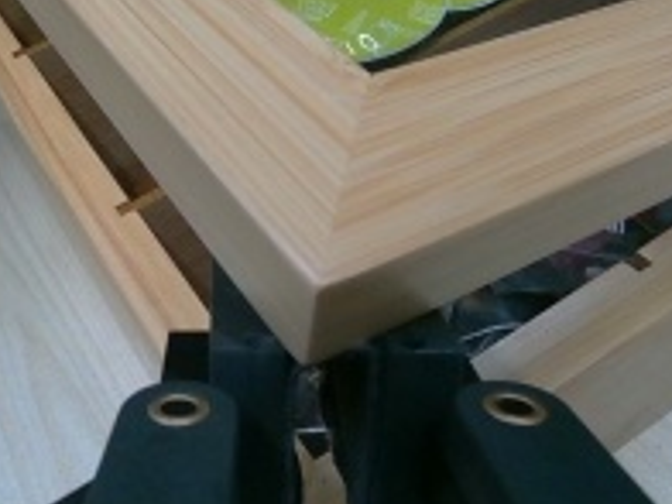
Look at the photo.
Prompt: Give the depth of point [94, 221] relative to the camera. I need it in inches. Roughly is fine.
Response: About 6 inches

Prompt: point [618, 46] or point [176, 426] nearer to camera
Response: Point [176, 426]

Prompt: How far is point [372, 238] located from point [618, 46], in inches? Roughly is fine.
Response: About 2 inches

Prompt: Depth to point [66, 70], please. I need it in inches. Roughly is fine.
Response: About 7 inches

